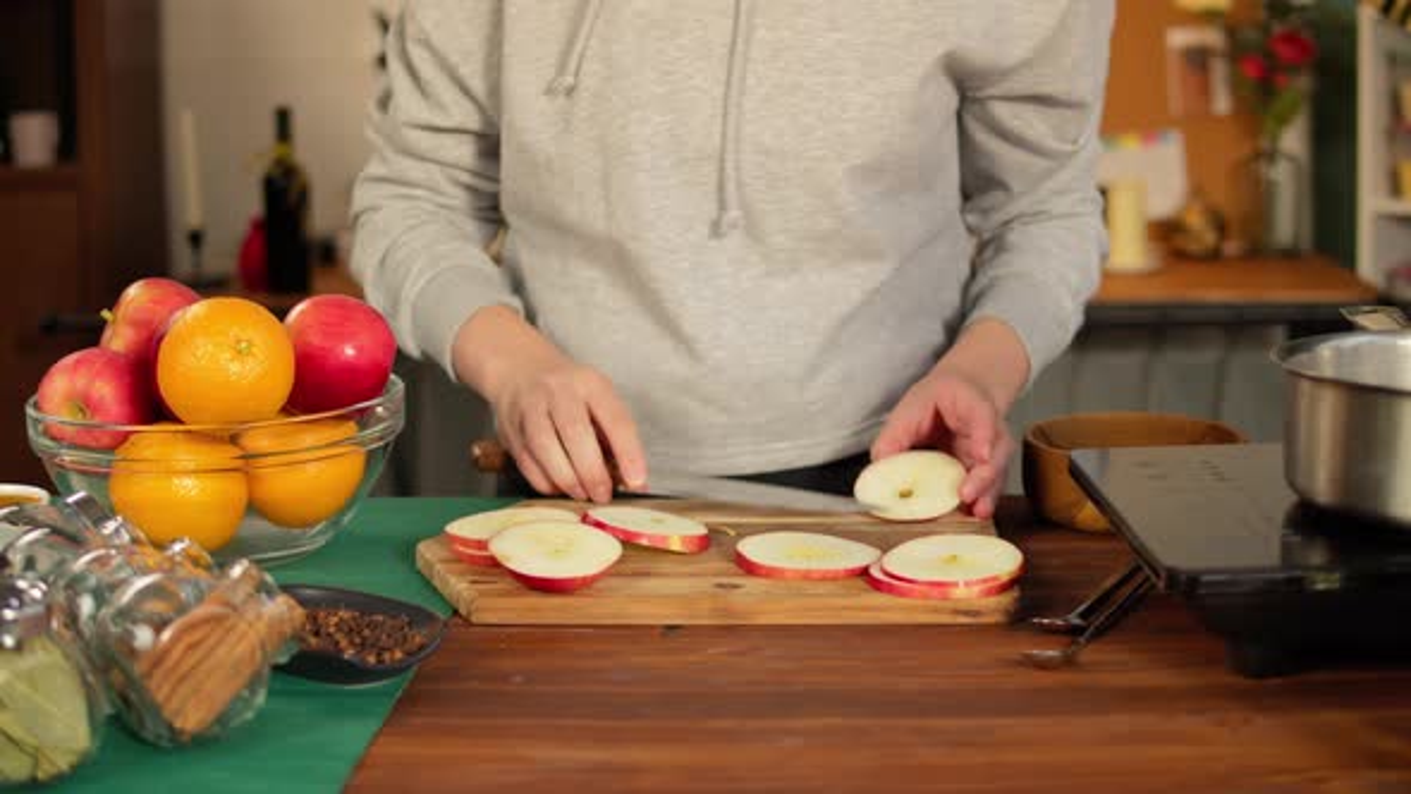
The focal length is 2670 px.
Q1. From this vantage point, how far off is the fruit bowl with apples and oranges at (x=225, y=417)? Answer in m. No need to be exact.
A1. 1.7 m from the camera.

Q2. From this vantage point, how far off is the kitchen knife? Answer in m. No need to be exact.
A2. 1.9 m from the camera.

Q3. From this vantage point, how far off is the bottle? Answer in m. No need to be exact.
A3. 3.6 m from the camera.

Q4. From this vantage point, how far off is the glass spice jar at (x=194, y=649)? Answer in m. No need to be exact.
A4. 1.4 m from the camera.

Q5. From this vantage point, how far off is the point at (x=273, y=532)? Answer in m. No need to be exact.
A5. 1.8 m from the camera.

Q6. From this vantage point, how far off is the point at (x=273, y=72)? Answer in m. No need to be exact.
A6. 4.0 m from the camera.

Q7. i need the depth for the point at (x=1397, y=92)
Answer in m. No need to be exact.
A7. I'd say 3.6 m.

